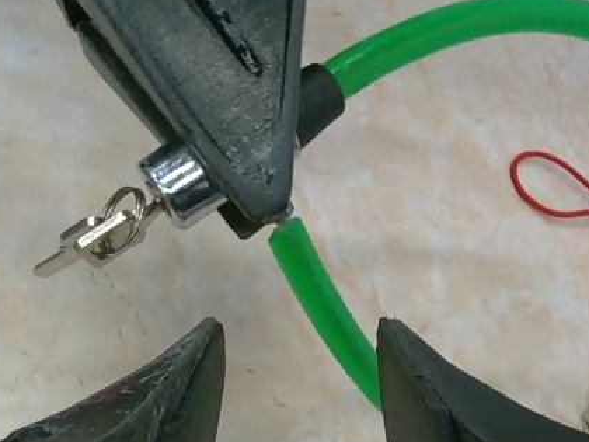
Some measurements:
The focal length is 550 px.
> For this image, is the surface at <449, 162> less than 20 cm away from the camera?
no
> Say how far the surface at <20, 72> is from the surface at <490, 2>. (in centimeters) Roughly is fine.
about 26 cm
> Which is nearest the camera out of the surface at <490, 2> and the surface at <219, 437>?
the surface at <490, 2>
